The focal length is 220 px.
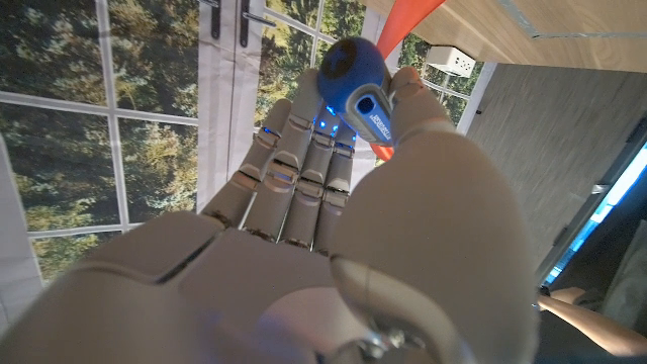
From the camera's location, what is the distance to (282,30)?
1.426 feet

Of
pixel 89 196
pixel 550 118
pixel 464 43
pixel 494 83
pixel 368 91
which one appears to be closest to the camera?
pixel 368 91

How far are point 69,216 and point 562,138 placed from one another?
7.189 feet

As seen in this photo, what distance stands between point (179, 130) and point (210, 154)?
6.4cm

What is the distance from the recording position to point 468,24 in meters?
0.460

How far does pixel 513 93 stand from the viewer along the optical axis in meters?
1.586

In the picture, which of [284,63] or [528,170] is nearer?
[284,63]

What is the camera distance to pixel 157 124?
386mm

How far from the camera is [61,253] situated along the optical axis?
0.392m

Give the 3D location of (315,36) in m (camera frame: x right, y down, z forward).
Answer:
(-0.024, -0.299, 0.475)

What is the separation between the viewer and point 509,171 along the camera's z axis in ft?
5.366

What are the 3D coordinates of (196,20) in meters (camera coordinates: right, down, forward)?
(-0.211, -0.252, 0.363)

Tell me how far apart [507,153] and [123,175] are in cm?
209.2

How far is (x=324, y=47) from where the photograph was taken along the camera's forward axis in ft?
1.622

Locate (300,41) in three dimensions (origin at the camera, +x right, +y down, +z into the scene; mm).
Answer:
(-55, -281, 462)

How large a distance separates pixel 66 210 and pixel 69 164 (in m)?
0.078

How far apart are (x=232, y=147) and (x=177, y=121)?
0.100 m

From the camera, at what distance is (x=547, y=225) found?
58.36 inches

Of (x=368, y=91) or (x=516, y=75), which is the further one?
(x=516, y=75)

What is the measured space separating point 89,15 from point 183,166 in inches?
8.77

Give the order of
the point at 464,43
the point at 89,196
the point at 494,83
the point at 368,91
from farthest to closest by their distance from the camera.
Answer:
the point at 494,83, the point at 464,43, the point at 89,196, the point at 368,91

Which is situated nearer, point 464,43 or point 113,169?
point 113,169

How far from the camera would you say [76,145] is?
0.345 metres
